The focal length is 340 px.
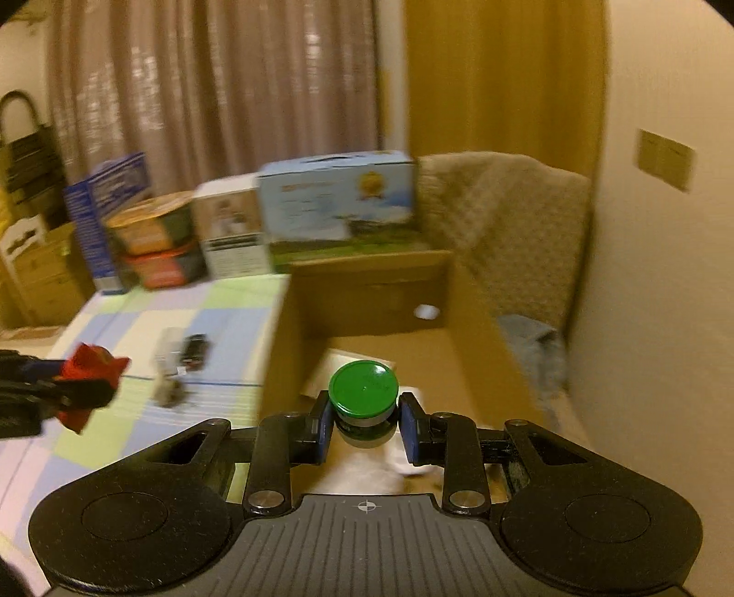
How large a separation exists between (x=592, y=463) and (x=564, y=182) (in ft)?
2.57

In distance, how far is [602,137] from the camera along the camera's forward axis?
0.62 metres

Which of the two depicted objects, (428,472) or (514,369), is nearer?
(514,369)

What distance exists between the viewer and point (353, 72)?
1225 millimetres

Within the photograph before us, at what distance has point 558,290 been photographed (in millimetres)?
779

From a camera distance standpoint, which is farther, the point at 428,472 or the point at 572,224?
the point at 572,224

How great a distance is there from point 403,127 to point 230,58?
1103mm

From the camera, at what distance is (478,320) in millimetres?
355

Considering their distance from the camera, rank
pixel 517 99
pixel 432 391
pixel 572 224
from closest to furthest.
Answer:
pixel 432 391 → pixel 517 99 → pixel 572 224

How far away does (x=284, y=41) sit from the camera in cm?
109.8

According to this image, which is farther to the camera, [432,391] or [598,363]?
[598,363]

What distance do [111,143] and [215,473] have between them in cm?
200.8

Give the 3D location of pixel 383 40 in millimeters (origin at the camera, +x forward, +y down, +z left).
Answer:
(931, -984, -63)

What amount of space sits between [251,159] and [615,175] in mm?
1470

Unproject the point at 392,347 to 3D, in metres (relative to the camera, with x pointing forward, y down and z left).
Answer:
(0.482, 0.041, -0.038)

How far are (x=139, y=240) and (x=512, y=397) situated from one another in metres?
0.68

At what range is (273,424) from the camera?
0.303 ft

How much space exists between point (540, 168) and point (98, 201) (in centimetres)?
94.9

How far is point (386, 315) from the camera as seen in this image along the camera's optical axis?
0.48 metres

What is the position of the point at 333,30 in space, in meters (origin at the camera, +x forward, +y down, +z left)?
(1.078, -1.220, 0.136)

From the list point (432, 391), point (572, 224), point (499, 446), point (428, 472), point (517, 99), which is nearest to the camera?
point (499, 446)

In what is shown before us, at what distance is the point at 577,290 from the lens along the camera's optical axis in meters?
0.85

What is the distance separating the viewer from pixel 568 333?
0.92 meters
